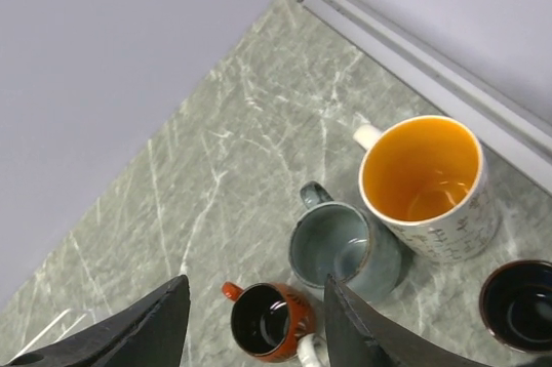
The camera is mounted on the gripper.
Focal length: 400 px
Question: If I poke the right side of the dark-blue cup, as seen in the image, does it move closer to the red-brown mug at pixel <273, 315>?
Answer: yes

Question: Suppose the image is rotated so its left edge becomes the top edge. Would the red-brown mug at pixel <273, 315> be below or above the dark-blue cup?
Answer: above

